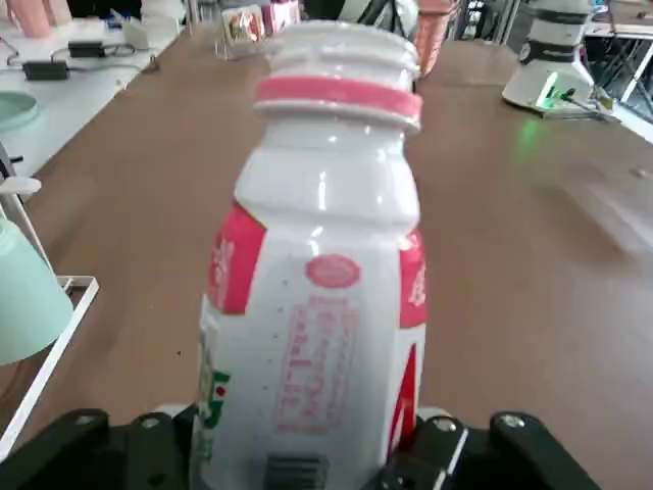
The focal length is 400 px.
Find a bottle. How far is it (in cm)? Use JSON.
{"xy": [313, 322], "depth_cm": 8.5}
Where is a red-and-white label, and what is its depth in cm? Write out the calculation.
Position in the image: (239, 239)
Endpoints: (221, 310), (246, 211)
Size in pixels = sqrt((246 - 221)**2 + (310 - 211)**2) = 102 px
Actual size ~ 2.3 cm
Distance = focal length * actual size / size in pixels = 400 * 2.3 / 102 = 9.0 cm
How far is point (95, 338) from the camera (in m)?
0.385
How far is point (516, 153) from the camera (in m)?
0.774
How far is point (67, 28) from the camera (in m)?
1.327
